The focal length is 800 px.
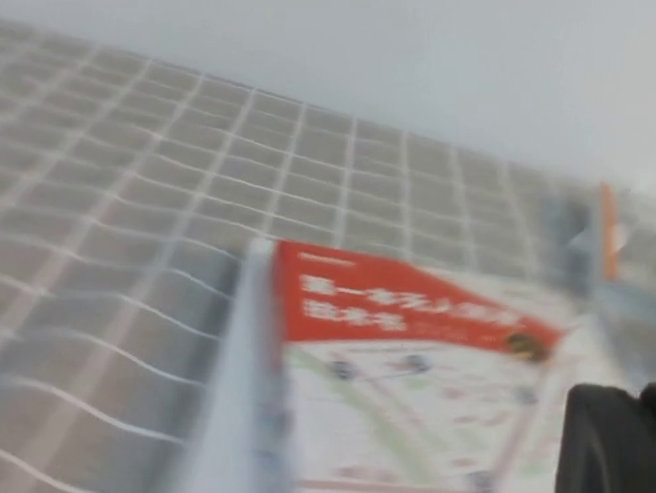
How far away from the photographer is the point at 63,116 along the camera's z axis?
595 millimetres

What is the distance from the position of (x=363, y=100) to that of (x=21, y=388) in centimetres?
50.2

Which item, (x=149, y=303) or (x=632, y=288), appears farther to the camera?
(x=632, y=288)

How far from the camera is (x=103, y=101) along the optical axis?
639mm

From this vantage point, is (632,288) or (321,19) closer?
(632,288)

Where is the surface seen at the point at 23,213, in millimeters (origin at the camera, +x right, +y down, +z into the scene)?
(-172, -18, 456)

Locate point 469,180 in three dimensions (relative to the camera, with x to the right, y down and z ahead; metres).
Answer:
(0.121, -0.057, 0.699)

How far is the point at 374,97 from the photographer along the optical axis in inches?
29.81

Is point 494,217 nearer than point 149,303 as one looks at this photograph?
No

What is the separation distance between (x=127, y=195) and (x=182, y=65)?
282 millimetres

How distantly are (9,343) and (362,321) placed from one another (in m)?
0.159

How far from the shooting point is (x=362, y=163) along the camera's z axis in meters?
0.668

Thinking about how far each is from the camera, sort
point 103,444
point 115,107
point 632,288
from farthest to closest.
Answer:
1. point 115,107
2. point 632,288
3. point 103,444

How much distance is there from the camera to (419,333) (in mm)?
388

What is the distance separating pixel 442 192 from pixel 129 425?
0.393m

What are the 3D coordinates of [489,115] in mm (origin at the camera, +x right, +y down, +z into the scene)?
(150, -122, 758)

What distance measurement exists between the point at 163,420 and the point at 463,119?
50.6 cm

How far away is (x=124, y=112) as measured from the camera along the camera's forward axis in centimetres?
62.9

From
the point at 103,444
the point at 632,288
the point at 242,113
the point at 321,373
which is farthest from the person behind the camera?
the point at 242,113

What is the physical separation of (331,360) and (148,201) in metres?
0.209

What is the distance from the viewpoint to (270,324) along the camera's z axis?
15.33 inches

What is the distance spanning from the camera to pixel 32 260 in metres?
0.417

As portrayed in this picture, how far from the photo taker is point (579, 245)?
2.074 feet
